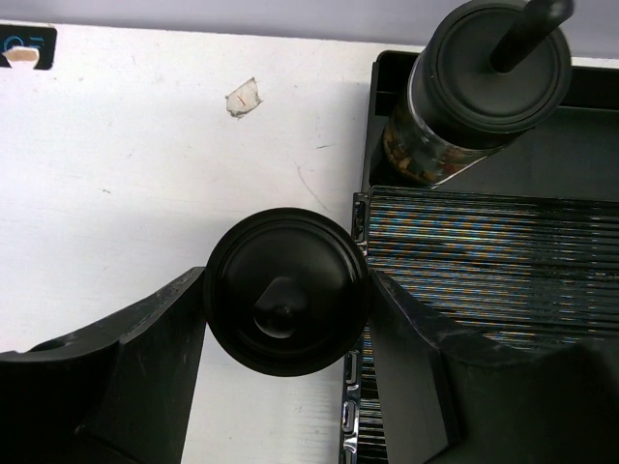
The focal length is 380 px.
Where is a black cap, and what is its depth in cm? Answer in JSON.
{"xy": [286, 284], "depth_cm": 11.6}
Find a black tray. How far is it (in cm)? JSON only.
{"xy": [566, 159], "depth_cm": 26.3}
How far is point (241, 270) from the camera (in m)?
0.13
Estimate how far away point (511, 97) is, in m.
0.16
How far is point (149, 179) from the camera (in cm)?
28.1
